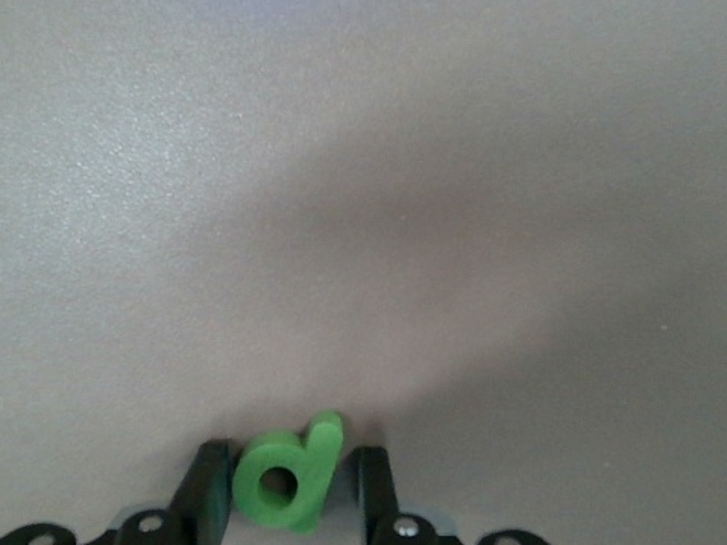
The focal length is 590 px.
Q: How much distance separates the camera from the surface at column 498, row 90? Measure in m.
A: 0.143 metres.
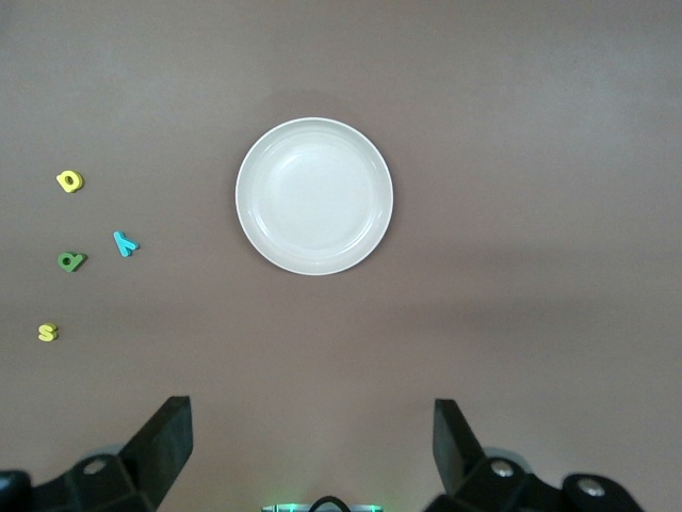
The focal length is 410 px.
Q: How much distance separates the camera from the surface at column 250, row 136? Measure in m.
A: 0.523 metres.
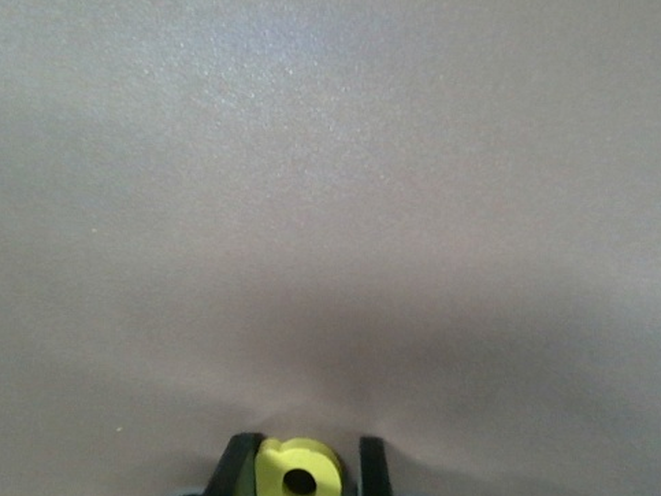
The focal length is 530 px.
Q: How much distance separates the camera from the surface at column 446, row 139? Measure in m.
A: 0.146 metres.
